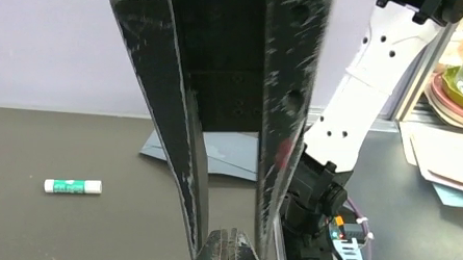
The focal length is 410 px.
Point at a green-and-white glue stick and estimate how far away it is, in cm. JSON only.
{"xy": [52, 185], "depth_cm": 61.3}
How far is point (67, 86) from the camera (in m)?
0.79
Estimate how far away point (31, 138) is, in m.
0.70
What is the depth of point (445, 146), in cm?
80.3
